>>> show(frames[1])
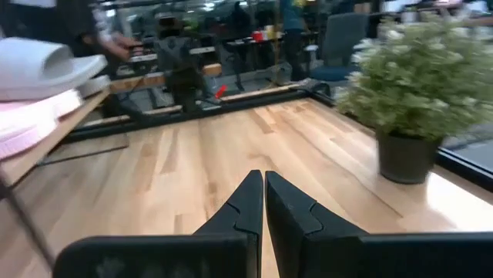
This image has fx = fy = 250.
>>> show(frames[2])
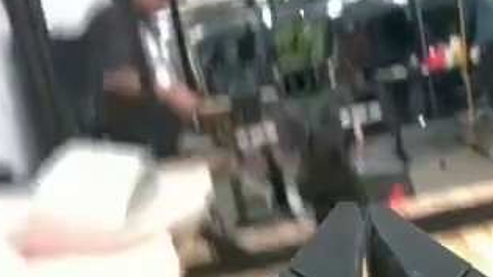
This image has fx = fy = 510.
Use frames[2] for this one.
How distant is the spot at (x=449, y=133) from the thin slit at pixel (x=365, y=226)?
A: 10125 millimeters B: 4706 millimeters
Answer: B
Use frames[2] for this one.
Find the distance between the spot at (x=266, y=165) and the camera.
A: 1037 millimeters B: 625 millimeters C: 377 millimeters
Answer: B
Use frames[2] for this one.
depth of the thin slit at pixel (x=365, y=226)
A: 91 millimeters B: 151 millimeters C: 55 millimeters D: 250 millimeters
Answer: A
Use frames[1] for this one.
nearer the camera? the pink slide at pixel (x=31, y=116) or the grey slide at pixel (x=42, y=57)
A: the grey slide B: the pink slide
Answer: B
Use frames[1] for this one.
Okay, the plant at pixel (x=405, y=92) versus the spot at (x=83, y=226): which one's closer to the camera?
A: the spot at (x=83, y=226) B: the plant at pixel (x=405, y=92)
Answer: B
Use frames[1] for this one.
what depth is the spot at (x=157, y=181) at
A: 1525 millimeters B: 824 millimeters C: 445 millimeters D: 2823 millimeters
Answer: C
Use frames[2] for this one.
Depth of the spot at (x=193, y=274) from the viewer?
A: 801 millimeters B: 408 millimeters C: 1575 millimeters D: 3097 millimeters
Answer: A
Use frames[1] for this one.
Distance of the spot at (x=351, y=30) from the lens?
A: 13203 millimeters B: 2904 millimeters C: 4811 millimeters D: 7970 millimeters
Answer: B
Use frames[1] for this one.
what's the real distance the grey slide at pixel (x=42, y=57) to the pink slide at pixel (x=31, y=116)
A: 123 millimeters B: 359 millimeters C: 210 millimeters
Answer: A
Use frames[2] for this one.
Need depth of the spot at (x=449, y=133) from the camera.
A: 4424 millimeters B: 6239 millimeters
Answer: A
